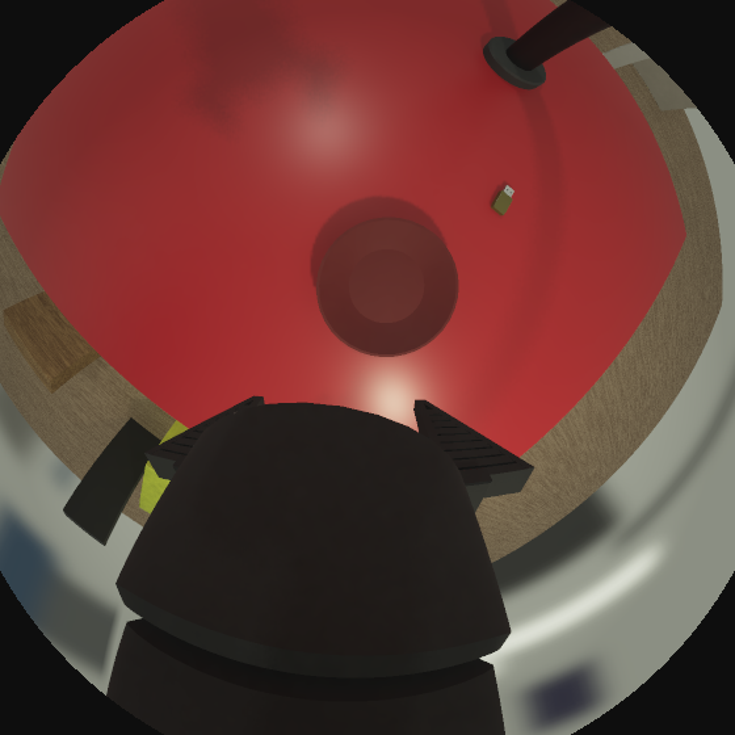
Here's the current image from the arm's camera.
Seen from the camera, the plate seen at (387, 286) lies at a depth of 27 centimetres.
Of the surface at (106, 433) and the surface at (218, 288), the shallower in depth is the surface at (218, 288).
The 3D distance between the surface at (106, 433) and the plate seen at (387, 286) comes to 269 centimetres.
